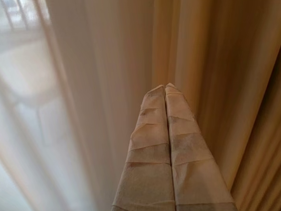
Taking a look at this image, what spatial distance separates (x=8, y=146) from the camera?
65.2 cm

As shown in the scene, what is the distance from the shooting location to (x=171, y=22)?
455 millimetres

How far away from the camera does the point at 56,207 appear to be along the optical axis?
2.781 ft

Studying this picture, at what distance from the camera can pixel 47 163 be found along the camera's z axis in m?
0.708

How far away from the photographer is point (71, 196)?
2.674 ft
